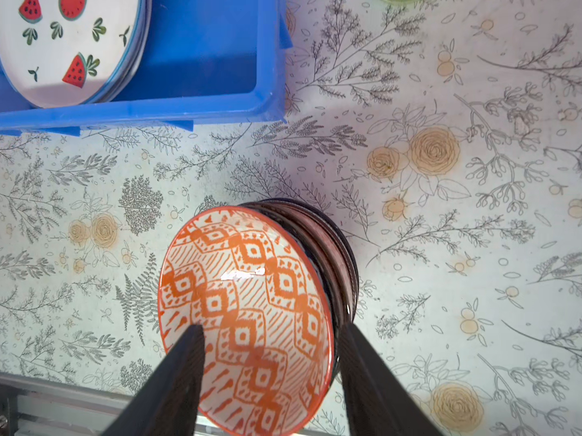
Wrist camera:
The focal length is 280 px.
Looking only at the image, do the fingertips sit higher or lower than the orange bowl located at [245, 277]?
Lower.

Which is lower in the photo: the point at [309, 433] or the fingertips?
The point at [309, 433].

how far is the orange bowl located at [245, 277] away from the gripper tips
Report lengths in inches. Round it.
4in.

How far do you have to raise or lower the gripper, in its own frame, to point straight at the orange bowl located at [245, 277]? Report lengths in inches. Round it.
Down by 2in.

